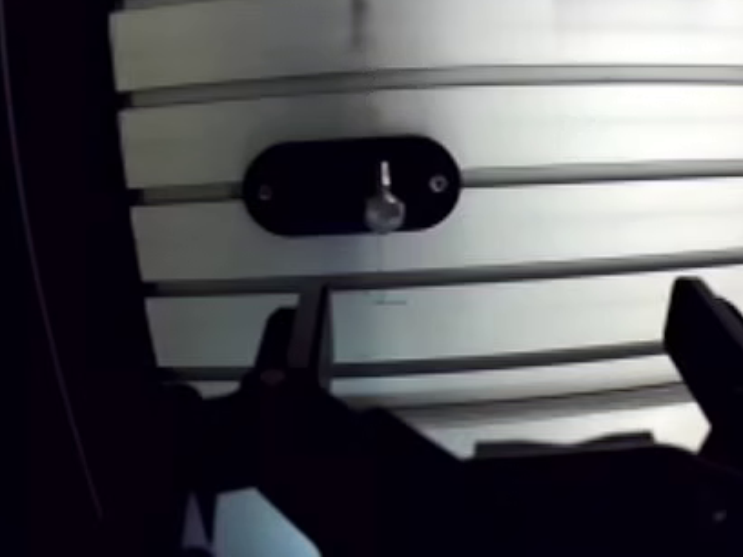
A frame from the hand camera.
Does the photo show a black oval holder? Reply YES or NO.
YES.
